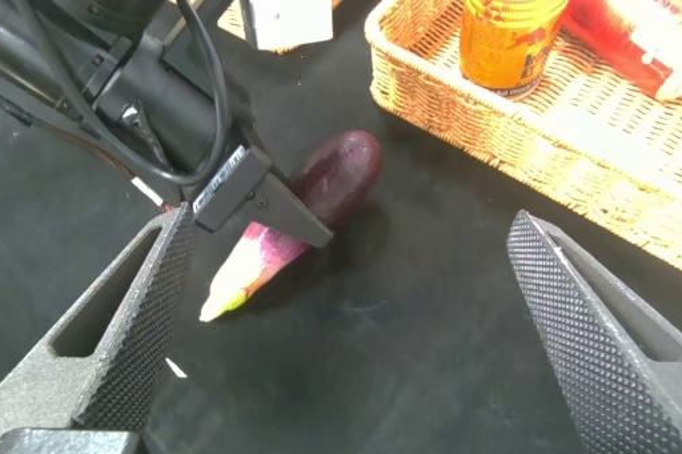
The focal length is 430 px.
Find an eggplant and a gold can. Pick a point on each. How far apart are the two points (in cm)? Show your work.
Eggplant: pixel (336, 179), depth ≈ 27.2 cm
Gold can: pixel (510, 27), depth ≈ 27.8 cm
Gap in the image plane ≈ 15.1 cm
Depth gap = 27.8 - 27.2 = 0.6 cm
Straight-line distance = √(gap in the image plane² + depth gap²) = √(15.1² + 0.6²) = 15.1 cm
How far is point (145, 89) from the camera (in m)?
0.207
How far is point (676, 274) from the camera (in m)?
0.278
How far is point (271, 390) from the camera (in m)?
0.292
